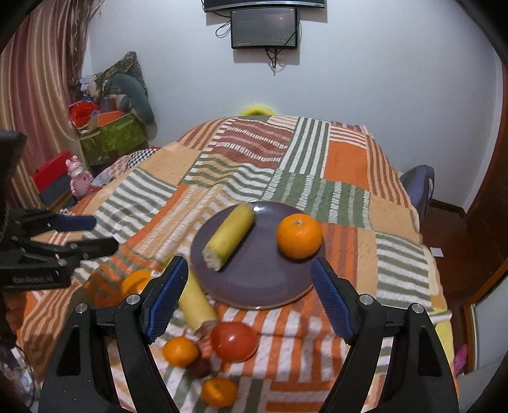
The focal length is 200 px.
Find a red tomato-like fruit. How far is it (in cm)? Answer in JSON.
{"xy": [234, 341], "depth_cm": 15.3}
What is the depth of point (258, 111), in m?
1.174
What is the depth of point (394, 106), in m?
0.879
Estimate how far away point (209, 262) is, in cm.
25.8
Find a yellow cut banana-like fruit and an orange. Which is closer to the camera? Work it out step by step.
Yellow cut banana-like fruit: at (230, 237), depth ≈ 26.8 cm
Orange: at (298, 236), depth ≈ 24.4 cm
Comparison: 24.4 < 26.8
Closer: orange
